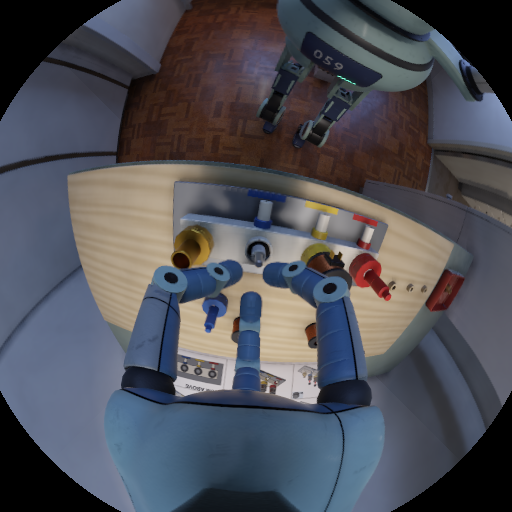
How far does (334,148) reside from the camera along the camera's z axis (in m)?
0.883

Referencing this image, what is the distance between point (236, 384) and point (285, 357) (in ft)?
0.914

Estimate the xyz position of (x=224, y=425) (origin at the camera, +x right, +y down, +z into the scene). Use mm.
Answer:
(-5, 25, 17)

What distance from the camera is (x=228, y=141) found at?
2.922ft

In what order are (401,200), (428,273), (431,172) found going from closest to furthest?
(428,273) < (401,200) < (431,172)

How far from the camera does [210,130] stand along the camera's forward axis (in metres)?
0.853

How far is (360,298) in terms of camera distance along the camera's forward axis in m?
0.248

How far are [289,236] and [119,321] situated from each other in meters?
0.413

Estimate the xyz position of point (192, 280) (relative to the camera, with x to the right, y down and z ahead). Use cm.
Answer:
(-3.2, 1.2, 8.4)

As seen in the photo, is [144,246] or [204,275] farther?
[144,246]

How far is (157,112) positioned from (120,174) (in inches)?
45.53

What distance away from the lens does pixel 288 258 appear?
178 mm

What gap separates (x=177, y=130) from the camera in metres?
0.839

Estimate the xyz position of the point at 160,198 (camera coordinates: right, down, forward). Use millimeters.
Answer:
(-116, -70, 183)

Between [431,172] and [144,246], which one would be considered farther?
[431,172]

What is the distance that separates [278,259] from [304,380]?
0.327 m

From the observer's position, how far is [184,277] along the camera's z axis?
0.268 feet

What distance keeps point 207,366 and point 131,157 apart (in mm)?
1372

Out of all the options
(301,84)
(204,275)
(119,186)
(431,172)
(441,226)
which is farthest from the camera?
(431,172)

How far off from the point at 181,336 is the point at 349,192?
375mm

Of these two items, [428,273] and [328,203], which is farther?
[428,273]

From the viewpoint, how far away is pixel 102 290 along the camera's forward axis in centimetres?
25.8

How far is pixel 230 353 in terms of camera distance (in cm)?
31.8
